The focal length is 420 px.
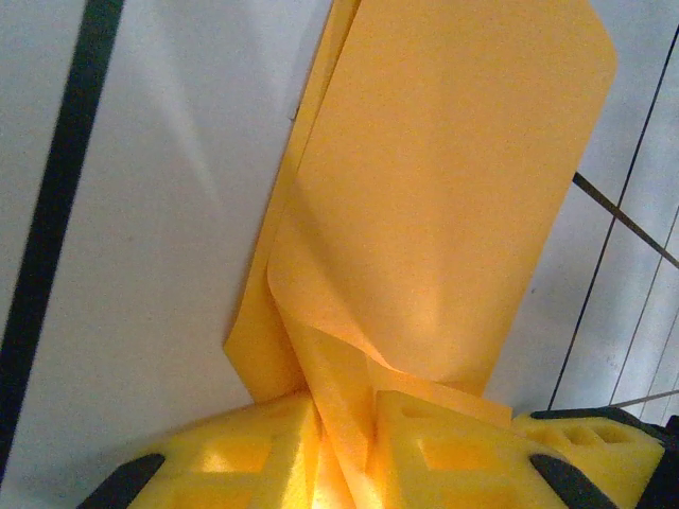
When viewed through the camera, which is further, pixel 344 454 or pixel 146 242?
pixel 344 454

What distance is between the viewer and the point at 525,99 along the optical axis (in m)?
0.11

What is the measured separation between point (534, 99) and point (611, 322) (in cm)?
15.5

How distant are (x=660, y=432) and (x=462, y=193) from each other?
121 millimetres

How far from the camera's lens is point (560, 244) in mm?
155

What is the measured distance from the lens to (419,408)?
0.08 meters

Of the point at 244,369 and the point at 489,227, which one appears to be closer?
the point at 244,369

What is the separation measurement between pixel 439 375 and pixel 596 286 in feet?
0.38

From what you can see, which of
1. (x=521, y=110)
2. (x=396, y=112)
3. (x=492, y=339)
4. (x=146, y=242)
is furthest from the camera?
(x=492, y=339)

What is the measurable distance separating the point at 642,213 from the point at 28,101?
0.25m

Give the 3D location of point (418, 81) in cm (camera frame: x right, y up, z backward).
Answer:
(1.7, 3.7, -8.8)

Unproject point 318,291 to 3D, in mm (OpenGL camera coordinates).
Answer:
(-4, -7, -85)

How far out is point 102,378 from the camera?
0.209 ft

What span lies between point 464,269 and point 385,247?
33mm

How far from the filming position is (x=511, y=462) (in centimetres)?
6.1

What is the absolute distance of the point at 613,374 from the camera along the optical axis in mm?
245

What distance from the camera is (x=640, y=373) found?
287 mm

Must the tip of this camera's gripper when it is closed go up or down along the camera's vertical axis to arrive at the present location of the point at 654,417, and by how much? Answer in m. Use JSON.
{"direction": "down", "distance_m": 0.103}

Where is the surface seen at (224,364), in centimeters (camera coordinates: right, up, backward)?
(-2.1, -2.0, -7.7)

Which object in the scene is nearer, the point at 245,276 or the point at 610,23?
the point at 245,276

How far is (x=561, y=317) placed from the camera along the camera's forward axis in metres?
0.17

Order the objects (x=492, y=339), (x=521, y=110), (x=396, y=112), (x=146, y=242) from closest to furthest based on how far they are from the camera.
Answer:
(x=146, y=242) → (x=396, y=112) → (x=521, y=110) → (x=492, y=339)

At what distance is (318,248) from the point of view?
83 mm

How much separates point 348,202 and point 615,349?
0.23 metres

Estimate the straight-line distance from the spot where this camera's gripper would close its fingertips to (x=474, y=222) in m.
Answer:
0.06

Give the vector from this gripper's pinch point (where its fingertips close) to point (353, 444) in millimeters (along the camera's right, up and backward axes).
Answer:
(2, -7, 2)

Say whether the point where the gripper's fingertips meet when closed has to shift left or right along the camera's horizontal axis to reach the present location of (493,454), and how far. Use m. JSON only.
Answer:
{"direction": "right", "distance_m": 0.023}
